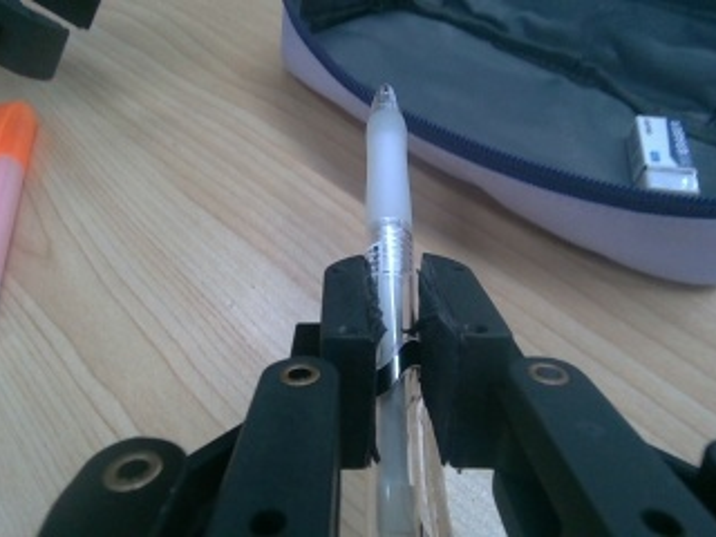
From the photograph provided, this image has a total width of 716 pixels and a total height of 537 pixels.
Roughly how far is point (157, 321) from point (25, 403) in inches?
1.70

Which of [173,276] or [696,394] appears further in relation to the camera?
[173,276]

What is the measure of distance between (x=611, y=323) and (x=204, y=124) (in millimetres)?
187

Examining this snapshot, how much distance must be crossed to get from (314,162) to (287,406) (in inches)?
6.19

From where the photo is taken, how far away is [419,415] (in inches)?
3.40

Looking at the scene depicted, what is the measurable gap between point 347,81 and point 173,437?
0.438 feet

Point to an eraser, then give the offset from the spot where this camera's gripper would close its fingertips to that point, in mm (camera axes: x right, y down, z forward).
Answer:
[665,155], offset (108, -49, 70)

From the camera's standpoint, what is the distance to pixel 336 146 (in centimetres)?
21.4

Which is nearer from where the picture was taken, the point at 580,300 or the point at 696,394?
the point at 696,394

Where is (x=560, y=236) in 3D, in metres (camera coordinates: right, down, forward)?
(0.071, -0.011, 0.170)

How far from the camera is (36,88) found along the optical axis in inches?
9.58

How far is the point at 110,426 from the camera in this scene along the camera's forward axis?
0.138 metres

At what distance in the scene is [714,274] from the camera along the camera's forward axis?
158 mm

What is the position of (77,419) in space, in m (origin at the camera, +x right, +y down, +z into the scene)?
(-0.081, 0.044, 0.139)

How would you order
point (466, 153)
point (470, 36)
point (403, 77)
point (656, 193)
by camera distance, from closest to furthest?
point (656, 193), point (466, 153), point (403, 77), point (470, 36)

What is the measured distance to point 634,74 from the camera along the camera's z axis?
0.228 meters

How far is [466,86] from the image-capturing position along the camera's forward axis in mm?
229

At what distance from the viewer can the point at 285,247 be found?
179 mm
